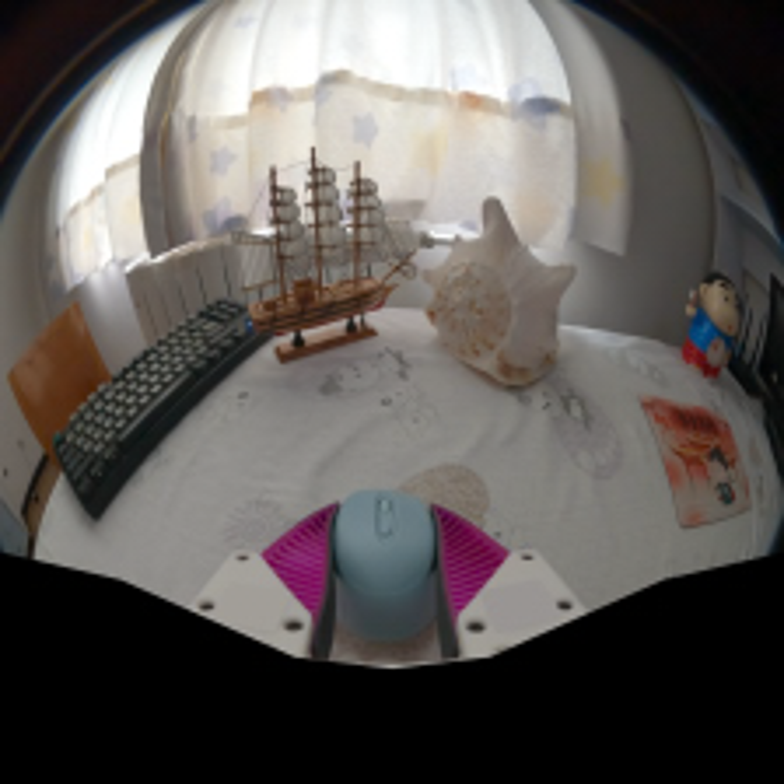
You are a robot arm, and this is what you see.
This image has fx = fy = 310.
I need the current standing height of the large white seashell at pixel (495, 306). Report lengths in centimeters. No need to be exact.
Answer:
16
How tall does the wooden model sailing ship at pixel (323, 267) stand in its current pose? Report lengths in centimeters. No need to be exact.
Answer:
20
